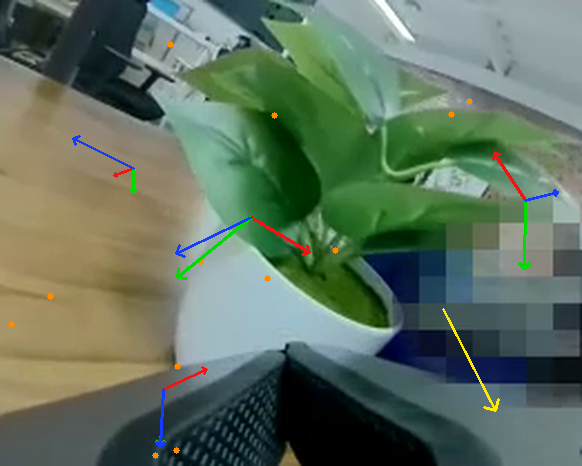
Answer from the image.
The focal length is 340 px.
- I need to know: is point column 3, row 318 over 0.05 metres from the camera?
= yes
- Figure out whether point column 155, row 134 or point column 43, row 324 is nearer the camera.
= point column 43, row 324
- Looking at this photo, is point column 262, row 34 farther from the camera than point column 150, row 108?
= no
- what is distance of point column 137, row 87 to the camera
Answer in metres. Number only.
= 1.871
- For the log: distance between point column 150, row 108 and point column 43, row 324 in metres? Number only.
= 1.985
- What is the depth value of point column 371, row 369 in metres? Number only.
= 0.095
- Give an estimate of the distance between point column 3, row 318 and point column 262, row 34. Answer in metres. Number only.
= 0.777
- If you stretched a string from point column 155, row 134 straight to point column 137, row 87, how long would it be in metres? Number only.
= 1.787
